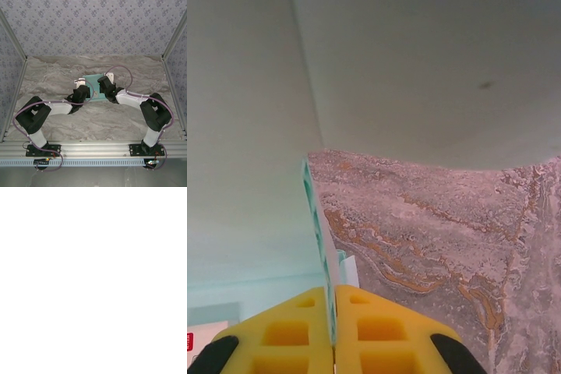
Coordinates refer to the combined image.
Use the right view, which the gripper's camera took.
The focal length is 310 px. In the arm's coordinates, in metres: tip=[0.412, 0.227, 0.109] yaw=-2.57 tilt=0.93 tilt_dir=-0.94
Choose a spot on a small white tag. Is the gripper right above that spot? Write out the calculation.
Small white tag: at (189, 346)
Going straight down, the gripper lands at: (346, 322)
Error right in the picture: about -0.085 m
Error up in the picture: about -0.012 m
Picture right, in the arm's axes = (cos(yaw), sin(yaw)) = (cos(-2.57), sin(-2.57)) = (-0.841, -0.541)
Picture up, in the arm's axes = (-sin(yaw), cos(yaw)) = (0.541, -0.841)
Move = error right * picture right + error up * picture up = -0.085 * (-0.841, -0.541) + (-0.012) * (0.541, -0.841) = (0.065, 0.056) m
Target = tip + move = (0.412, 0.227) + (0.065, 0.056) = (0.477, 0.283) m
Distance to move = sqrt(0.065^2 + 0.056^2) = 0.086 m
Lined up (within 0.02 m)? 0.086 >= 0.02, so no
